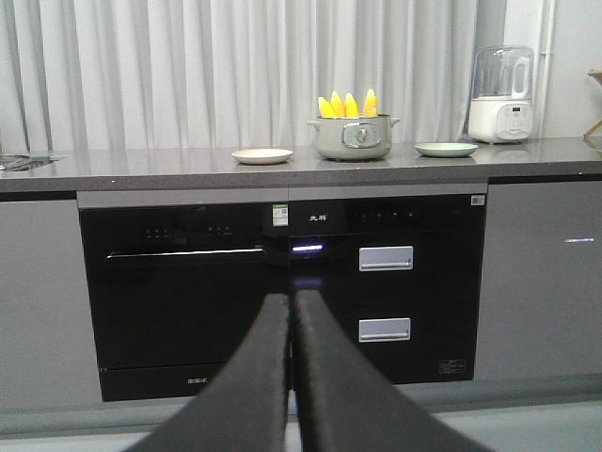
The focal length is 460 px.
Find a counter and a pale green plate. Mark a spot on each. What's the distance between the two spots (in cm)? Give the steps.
Counter: pixel (302, 169), depth ≈ 131.6 cm
Pale green plate: pixel (446, 149), depth ≈ 145.4 cm
Difference across the image ≈ 45.6 cm
Depth difference = 145.4 − 131.6 = 13.8 cm
Total distance = √(difference across the image² + depth difference²) = √(45.6² + 13.8²) = 47.6 cm
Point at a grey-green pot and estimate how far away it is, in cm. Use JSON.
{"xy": [351, 137], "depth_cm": 137.8}
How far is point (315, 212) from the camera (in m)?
1.338
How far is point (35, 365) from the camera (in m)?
1.372
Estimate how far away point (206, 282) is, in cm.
135.2
